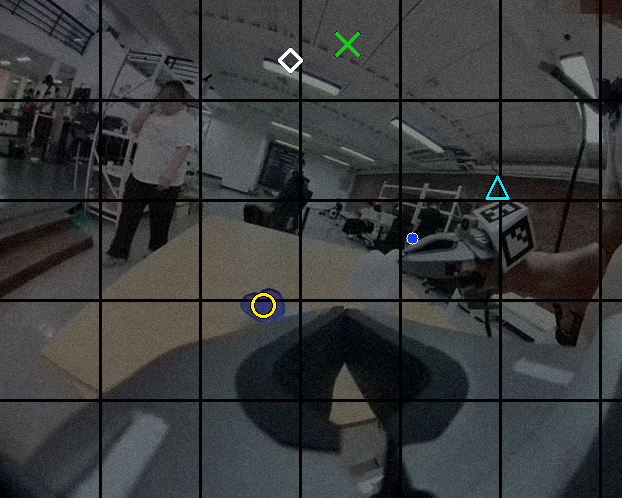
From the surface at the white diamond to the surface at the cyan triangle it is 14.9 feet.
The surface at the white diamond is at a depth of 7.2 feet.
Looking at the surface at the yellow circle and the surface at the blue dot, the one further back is the surface at the blue dot.
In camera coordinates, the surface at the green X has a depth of 5.0 feet.
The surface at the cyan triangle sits 8.3 feet from the camera.
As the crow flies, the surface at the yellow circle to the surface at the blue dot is 11.9 feet.
